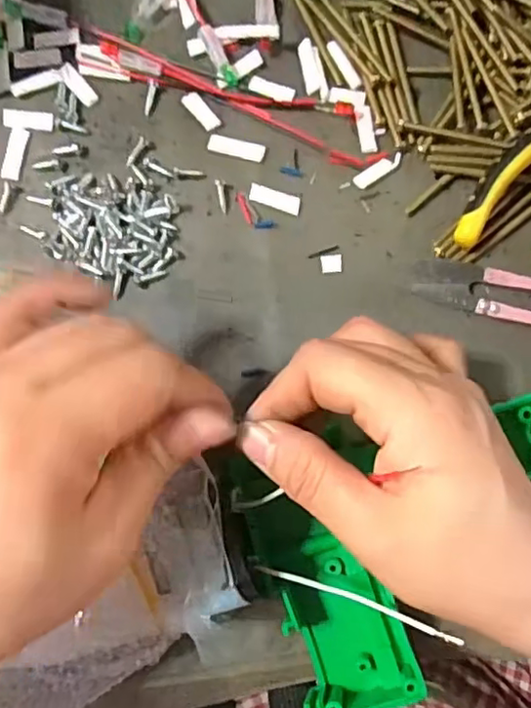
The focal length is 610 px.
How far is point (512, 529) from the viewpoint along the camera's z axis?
0.161 metres

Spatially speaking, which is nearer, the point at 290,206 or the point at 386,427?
the point at 386,427

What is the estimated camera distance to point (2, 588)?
0.160 m

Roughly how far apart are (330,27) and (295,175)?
70 millimetres

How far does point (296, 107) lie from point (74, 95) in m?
0.099

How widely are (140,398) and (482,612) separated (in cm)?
11.4

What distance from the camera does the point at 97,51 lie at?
312mm

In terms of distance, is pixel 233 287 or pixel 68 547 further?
pixel 233 287

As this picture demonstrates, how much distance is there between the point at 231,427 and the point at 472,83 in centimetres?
20.6

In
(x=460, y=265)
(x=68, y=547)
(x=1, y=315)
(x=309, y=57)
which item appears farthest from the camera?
(x=309, y=57)

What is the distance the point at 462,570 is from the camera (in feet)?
0.523

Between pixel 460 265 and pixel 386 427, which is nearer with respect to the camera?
pixel 386 427

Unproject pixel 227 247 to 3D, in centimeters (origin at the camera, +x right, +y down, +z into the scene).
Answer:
(-1.5, -4.6, 29.4)

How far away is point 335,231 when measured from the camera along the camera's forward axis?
0.293 meters

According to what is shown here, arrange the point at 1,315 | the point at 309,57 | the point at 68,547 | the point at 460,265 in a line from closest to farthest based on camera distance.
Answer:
the point at 68,547, the point at 1,315, the point at 460,265, the point at 309,57

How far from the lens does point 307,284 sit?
0.287m

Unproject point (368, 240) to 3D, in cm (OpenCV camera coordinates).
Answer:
(4.9, -5.0, 29.1)

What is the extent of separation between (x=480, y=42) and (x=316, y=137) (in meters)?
0.084

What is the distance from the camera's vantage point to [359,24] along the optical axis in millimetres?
308

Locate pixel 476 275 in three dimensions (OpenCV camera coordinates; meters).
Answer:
(0.097, -0.035, 0.279)

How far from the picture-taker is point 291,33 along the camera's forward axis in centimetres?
31.3

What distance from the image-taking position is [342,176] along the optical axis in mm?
297

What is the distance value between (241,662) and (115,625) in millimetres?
61
